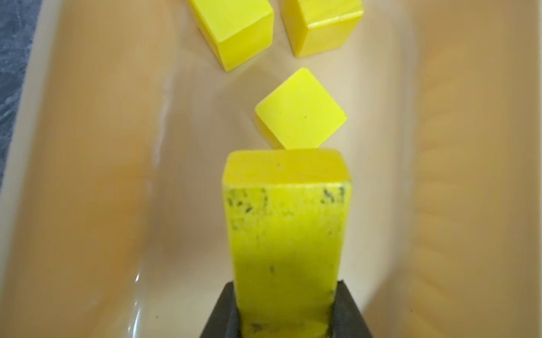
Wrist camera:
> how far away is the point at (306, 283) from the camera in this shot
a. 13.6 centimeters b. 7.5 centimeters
b
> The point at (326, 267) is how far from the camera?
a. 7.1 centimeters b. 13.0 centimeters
a
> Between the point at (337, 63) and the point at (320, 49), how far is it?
1.3 centimeters
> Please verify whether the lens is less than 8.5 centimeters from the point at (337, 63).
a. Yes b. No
b
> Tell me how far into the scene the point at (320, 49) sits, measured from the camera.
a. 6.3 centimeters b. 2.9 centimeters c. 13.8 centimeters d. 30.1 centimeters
c
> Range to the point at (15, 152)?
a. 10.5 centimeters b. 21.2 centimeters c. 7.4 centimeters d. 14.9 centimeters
c
